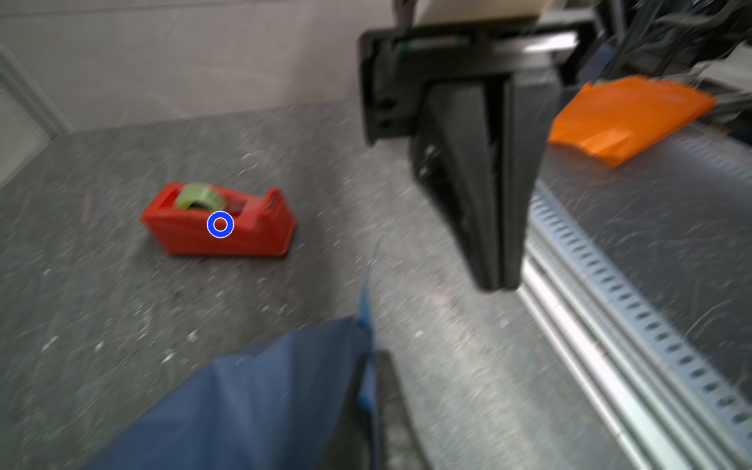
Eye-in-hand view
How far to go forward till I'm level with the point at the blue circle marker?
Approx. 20.4 centimetres.

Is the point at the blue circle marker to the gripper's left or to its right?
Left.

